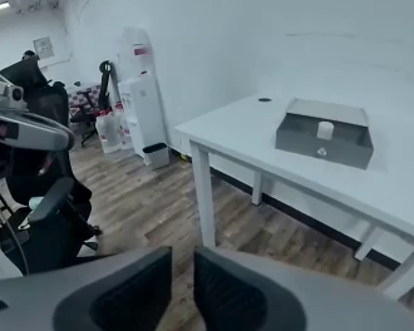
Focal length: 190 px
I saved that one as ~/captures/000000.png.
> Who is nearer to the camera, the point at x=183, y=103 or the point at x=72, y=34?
point at x=183, y=103
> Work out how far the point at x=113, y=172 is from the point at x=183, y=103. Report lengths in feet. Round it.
3
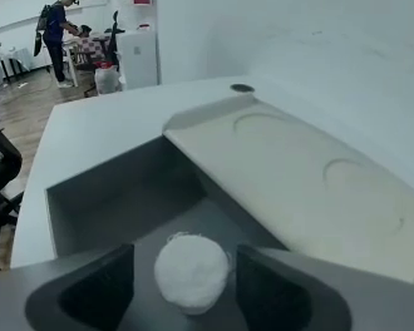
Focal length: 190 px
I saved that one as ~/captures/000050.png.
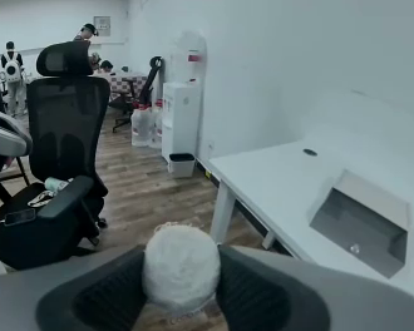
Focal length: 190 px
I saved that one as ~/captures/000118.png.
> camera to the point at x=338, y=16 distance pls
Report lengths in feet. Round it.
2
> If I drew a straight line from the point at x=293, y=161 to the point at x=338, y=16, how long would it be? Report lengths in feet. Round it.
2
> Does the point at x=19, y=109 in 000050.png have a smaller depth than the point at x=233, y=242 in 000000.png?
No.
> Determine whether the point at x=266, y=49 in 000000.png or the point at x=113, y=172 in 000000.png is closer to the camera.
point at x=266, y=49 in 000000.png
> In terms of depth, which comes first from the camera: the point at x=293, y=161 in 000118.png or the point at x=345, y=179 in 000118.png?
point at x=345, y=179 in 000118.png
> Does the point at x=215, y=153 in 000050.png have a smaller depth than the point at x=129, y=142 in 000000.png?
Yes.
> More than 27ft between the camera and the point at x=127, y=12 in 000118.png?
No.
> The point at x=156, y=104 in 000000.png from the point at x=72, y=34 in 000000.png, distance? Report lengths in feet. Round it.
11
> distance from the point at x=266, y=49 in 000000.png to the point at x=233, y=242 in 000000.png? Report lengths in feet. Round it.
3
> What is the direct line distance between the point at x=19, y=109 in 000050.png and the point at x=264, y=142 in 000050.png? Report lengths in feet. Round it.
10
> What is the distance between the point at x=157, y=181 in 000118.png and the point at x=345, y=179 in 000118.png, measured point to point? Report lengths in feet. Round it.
5
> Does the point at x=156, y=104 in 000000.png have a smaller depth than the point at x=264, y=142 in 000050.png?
No.
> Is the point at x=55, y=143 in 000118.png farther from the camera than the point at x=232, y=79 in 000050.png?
Yes.
